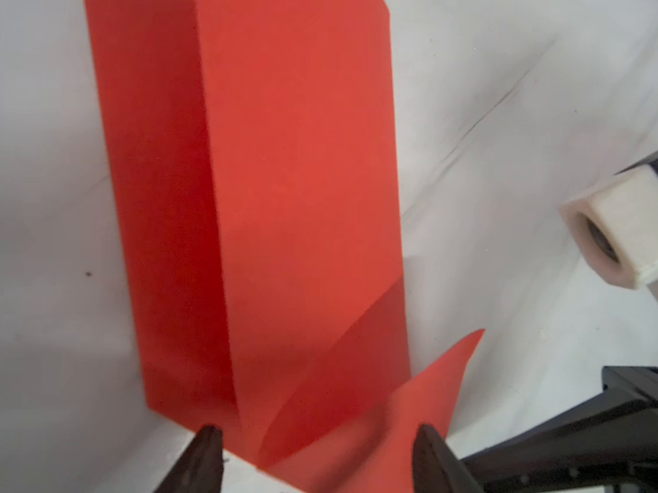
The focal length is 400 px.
EE vertical move in image to aim at the red paper seen at 248,113 ... up
fingertip plane to the red paper seen at 248,113 ... 0.027 m
the red paper seen at 248,113 left/right from fingers ... 0.014 m to the left
